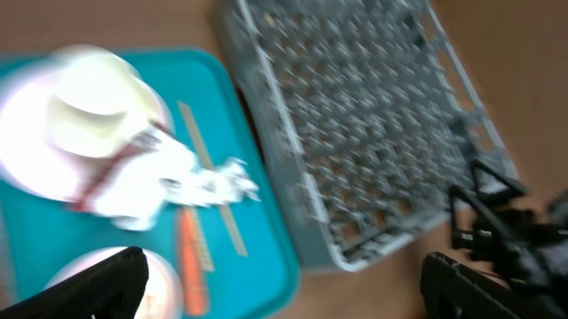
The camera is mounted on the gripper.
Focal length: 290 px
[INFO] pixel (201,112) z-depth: 44 cm
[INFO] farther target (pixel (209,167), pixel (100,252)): pixel (209,167)
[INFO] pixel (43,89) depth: 35 cm
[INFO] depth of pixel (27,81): 34 cm
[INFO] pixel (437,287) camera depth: 9 cm
